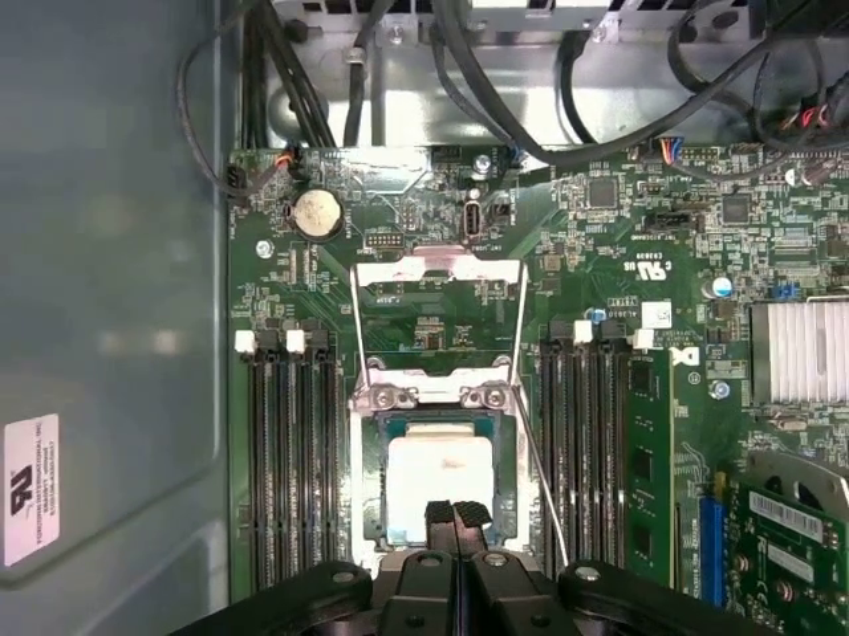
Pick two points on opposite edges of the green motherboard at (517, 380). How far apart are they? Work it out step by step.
True span: about 23.2 cm
Edges: (230, 380), (783, 380)
Apparent span = 783 - 230 = 553 px
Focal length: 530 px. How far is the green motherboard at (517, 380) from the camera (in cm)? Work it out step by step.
Depth = focal length * true span / apparent span = 530 * 23.2 / 553 = 22.2 cm
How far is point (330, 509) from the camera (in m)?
0.223
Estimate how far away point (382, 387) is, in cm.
22.1
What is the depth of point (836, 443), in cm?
22.4
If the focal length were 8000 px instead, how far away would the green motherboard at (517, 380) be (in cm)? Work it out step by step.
Depth = focal length * true span / apparent span = 8000 * 23.2 / 553 = 335.6 cm
